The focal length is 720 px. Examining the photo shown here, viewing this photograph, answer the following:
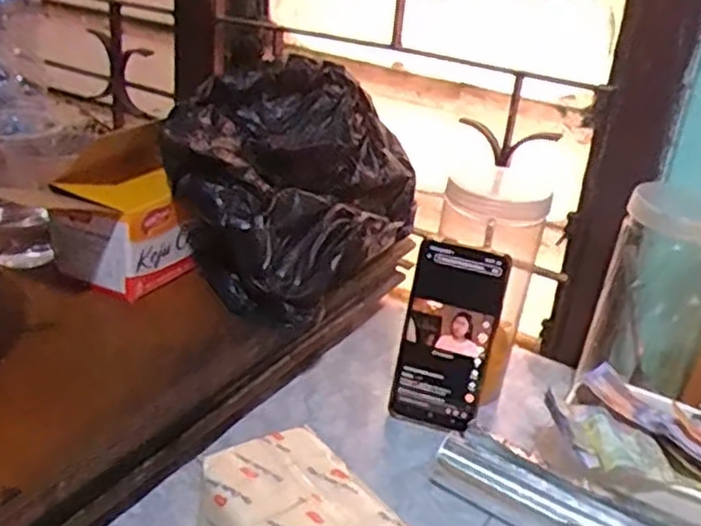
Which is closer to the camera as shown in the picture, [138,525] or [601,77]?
[138,525]

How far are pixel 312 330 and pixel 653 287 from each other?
1.051 feet

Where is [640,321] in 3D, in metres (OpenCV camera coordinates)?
(0.269, 0.054, 0.671)

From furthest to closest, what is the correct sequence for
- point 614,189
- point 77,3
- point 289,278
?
point 77,3 > point 614,189 > point 289,278

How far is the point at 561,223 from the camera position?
0.80 m

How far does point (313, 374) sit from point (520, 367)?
0.729 ft

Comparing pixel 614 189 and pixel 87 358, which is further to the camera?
pixel 614 189

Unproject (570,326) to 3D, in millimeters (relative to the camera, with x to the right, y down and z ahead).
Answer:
(234, 68, 767)

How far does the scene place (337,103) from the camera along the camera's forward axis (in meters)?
0.70

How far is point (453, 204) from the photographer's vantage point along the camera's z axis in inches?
24.73

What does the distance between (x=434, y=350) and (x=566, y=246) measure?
0.27 metres

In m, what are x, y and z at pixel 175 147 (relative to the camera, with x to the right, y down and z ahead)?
(-0.142, -0.093, 0.584)

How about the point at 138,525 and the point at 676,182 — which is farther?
the point at 676,182

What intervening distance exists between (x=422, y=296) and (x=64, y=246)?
0.33 meters

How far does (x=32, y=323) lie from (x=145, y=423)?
0.495 feet

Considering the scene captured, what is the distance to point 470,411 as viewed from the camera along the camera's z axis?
2.074 ft

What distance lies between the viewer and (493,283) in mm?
599

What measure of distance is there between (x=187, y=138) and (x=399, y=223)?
25.0 cm

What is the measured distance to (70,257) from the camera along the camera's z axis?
2.127 ft

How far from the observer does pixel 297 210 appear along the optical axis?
0.64 metres

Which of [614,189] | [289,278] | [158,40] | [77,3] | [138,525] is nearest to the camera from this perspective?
[138,525]

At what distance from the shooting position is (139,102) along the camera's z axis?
1083 millimetres

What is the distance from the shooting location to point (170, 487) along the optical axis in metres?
0.54
